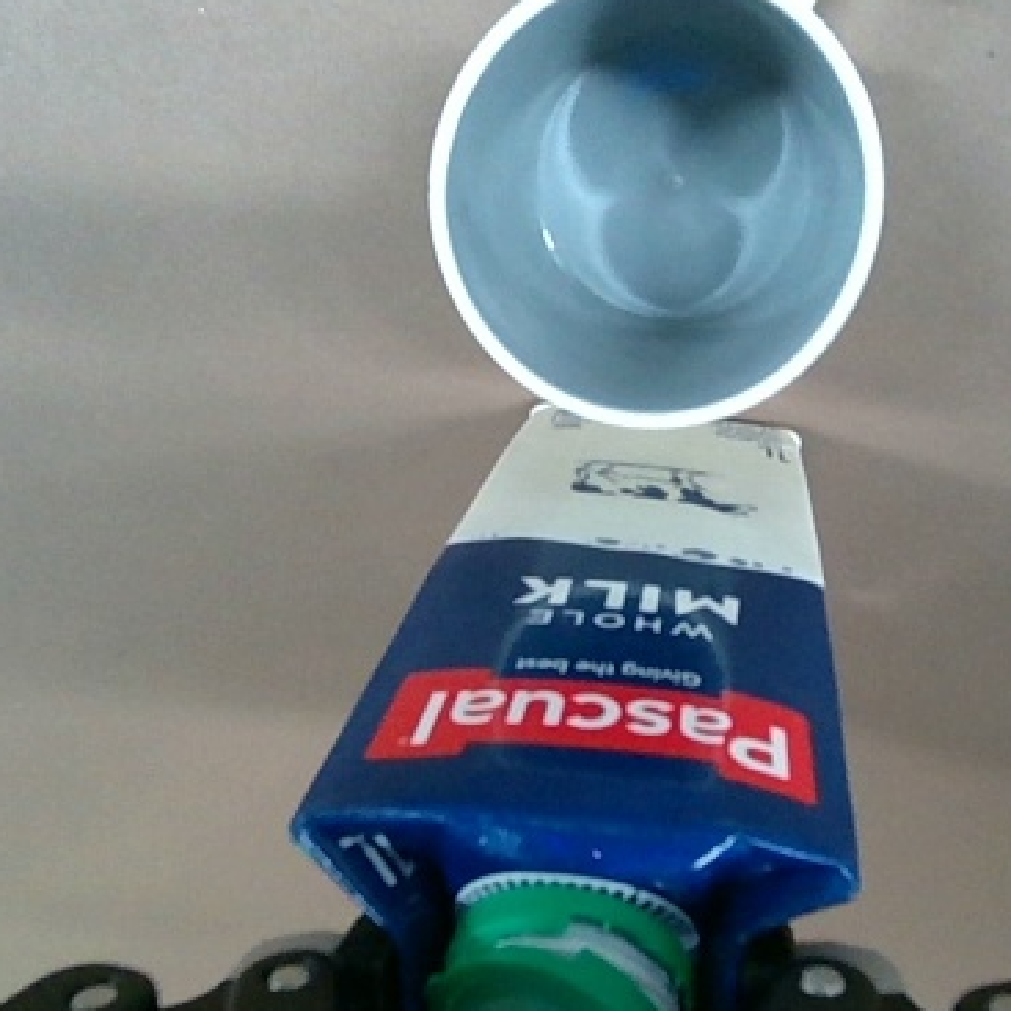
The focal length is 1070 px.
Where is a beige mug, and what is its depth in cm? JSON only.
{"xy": [659, 185], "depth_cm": 27.7}
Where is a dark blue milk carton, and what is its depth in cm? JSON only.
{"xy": [607, 681], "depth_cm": 13.7}
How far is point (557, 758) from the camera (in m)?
0.123
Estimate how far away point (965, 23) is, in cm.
26.4
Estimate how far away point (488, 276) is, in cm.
21.2
